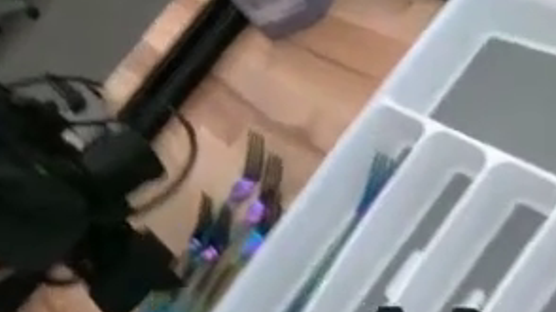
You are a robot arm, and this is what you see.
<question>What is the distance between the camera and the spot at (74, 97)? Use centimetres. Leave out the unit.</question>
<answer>86.3</answer>
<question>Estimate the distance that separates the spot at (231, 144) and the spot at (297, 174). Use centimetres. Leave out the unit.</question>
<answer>10.9</answer>
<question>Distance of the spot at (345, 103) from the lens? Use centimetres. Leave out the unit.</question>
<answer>58.4</answer>
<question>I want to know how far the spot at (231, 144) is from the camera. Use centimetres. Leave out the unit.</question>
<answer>65.3</answer>
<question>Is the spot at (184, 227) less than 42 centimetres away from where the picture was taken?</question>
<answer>no</answer>
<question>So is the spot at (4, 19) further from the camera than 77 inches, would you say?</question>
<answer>yes</answer>
